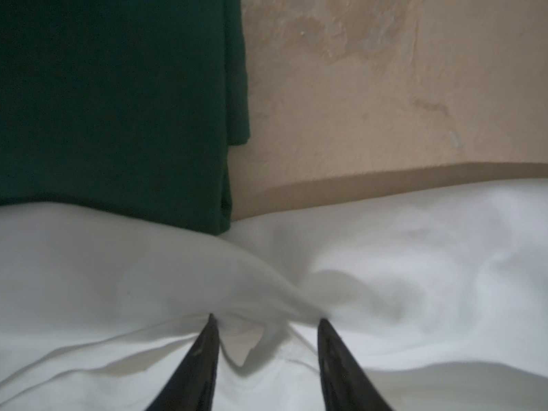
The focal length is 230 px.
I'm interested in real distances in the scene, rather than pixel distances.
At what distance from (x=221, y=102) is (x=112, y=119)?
0.04 meters

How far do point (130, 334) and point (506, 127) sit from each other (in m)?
0.19

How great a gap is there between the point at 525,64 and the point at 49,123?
0.651 ft

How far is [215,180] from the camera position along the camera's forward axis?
0.09 metres

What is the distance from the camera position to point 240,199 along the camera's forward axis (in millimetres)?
109

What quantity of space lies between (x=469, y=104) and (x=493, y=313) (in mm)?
92

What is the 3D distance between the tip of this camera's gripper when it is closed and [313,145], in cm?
7.8

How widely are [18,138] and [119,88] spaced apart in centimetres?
3.9

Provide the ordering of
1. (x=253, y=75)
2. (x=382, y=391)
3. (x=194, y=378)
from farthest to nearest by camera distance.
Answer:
(x=382, y=391), (x=253, y=75), (x=194, y=378)

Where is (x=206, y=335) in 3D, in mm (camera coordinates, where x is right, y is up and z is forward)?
(-24, -43, 83)

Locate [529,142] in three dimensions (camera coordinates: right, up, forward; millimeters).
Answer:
(124, 28, 114)

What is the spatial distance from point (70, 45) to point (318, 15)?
92 millimetres

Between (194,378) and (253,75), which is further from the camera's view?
(253,75)

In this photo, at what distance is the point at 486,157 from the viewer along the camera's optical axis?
0.373ft

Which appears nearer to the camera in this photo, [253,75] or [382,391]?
[253,75]

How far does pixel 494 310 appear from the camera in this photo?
0.11m

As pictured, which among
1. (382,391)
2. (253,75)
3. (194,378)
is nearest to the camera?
(194,378)

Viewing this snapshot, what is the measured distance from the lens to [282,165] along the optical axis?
10.7 cm

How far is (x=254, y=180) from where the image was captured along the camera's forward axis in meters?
0.11

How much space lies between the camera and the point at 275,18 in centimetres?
9.2

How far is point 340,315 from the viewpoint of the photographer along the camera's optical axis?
0.10m

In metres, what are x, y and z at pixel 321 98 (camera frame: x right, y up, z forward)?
(0.021, 0.044, 0.101)

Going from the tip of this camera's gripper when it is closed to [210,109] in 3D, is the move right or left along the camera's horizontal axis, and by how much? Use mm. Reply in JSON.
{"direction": "left", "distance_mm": 22}

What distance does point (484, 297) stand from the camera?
0.358 feet

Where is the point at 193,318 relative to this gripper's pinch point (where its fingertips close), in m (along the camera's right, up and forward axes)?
(-0.031, 0.004, 0.002)

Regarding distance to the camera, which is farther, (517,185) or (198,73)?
(517,185)

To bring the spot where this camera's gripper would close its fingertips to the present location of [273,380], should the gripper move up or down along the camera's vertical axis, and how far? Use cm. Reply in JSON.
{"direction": "down", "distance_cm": 2.6}
